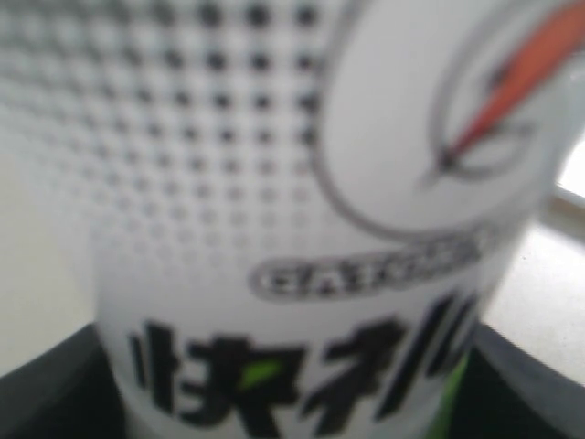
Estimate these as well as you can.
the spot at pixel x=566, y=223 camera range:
20.9 centimetres.
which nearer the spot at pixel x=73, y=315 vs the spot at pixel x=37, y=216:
The spot at pixel x=73, y=315.
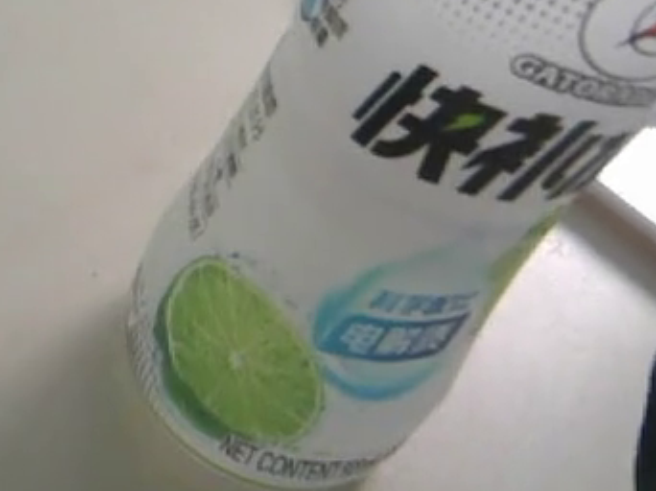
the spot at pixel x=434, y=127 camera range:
13.5 centimetres.
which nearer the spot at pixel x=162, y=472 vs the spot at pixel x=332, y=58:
The spot at pixel x=332, y=58.
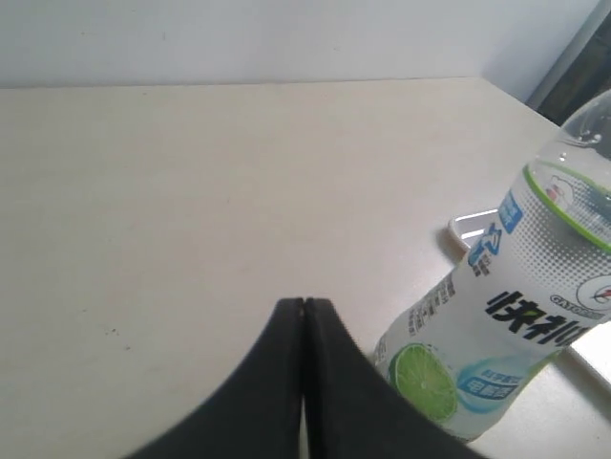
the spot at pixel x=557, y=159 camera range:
19.2 centimetres.
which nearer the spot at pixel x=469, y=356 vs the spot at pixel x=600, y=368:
The spot at pixel x=469, y=356.
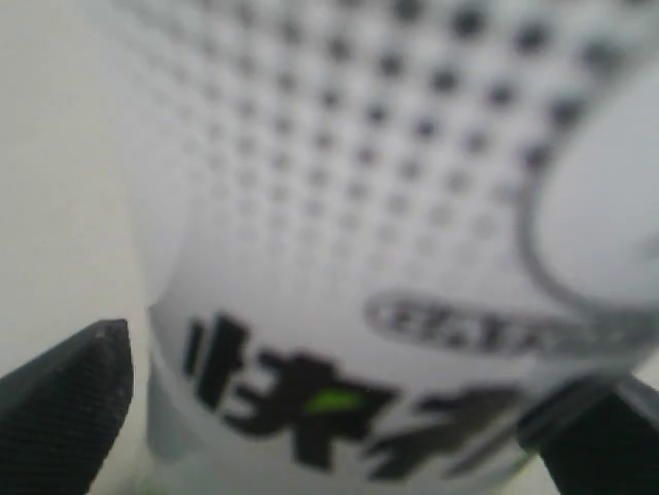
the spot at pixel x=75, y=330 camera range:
15.3 centimetres.
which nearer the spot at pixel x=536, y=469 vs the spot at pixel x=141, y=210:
The spot at pixel x=536, y=469.
